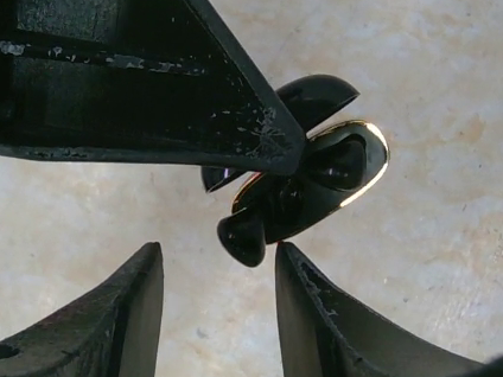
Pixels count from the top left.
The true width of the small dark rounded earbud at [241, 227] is 0.013 metres.
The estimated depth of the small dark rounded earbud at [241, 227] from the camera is 0.153 metres.
